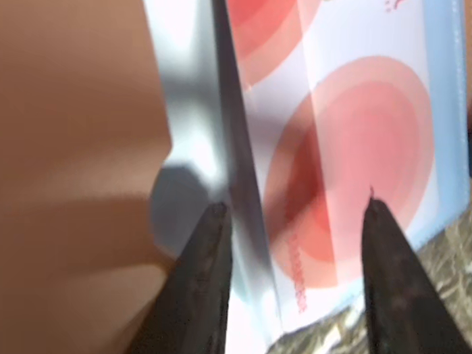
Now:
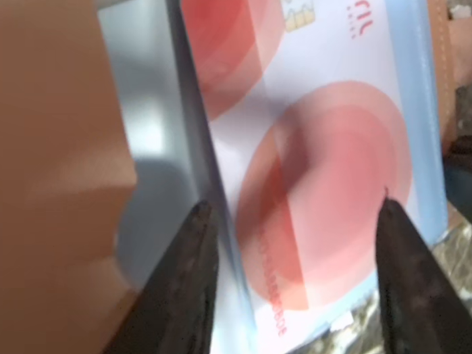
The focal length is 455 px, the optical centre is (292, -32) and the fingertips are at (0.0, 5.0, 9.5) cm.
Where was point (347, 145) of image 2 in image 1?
[374, 122]
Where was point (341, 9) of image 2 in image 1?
out of view
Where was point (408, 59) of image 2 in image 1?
[438, 36]
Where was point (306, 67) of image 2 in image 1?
[341, 39]
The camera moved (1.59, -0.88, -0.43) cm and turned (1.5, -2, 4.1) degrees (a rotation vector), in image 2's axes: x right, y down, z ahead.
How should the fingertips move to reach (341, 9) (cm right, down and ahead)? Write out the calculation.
Same point in image 1: out of view, so can't triangulate
Estimated depth ≈ 11.2 cm
Right of the camera = (x − centre x) × depth ÷ focal length = (341 − 292) × 11.2 ÷ 455 = 1.2 cm
Down from the camera = (y − centre y) × depth ÷ focal length = (9 − (-32)) × 11.2 ÷ 455 = 1.0 cm
Offset = (right, down, depth) − fingertips = (1.2, 1.0, 11.2) − (0.0, 5.0, 9.5) = (1.2, -4.0, 1.7) cm
Between the fingers? no
